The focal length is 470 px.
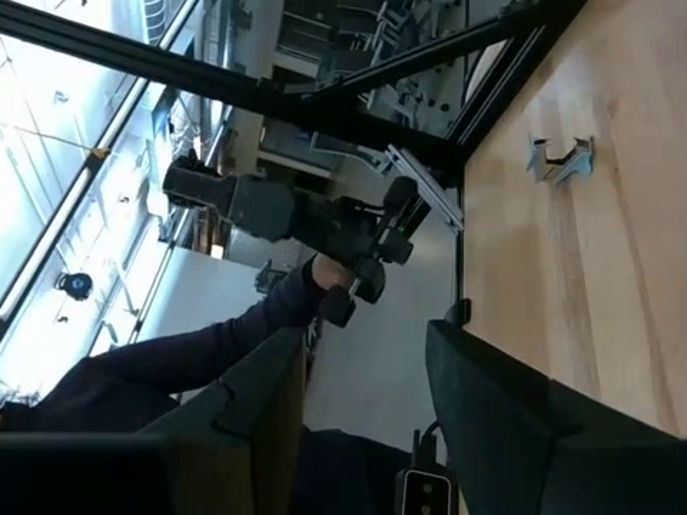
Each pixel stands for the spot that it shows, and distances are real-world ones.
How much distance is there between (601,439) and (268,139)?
14.939 feet

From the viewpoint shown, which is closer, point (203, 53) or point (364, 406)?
point (364, 406)

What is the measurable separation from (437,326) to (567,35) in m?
0.481

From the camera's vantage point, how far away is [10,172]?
2979 mm

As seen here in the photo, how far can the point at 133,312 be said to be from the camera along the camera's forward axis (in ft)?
14.090

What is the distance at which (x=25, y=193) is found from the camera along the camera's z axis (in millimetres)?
3128

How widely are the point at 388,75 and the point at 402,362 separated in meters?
2.584

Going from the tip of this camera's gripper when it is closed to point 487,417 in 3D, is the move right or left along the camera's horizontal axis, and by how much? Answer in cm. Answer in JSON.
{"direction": "right", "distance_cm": 1.9}

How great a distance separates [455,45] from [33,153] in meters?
3.519

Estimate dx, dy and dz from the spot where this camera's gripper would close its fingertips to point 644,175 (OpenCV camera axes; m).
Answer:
(0.194, -0.073, 0.205)

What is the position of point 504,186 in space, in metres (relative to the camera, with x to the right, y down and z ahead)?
(0.174, -0.077, 0.511)

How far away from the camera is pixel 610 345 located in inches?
11.94

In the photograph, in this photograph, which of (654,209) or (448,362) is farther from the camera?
(654,209)

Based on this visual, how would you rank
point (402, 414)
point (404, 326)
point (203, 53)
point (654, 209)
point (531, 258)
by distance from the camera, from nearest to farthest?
point (654, 209) < point (531, 258) < point (402, 414) < point (404, 326) < point (203, 53)

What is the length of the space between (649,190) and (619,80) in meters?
0.113

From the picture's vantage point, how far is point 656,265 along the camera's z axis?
28.5 centimetres

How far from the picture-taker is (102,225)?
390.8cm

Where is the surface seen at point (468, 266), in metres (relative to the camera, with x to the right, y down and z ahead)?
(0.145, 0.011, 0.546)

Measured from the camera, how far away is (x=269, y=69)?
4.581 m

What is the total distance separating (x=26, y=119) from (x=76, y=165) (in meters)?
0.643

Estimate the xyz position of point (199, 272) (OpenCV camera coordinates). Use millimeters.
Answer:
(-1410, 149, 4440)

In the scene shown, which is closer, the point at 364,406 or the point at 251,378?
the point at 251,378

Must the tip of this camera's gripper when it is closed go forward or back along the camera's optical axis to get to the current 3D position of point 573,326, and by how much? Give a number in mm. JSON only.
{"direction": "forward", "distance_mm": 233}

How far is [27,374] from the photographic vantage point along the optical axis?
11.154ft

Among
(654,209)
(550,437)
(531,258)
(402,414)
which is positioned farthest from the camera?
(402,414)

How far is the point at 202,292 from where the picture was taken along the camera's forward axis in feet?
14.342

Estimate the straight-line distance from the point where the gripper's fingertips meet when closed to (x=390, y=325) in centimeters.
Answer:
326.0
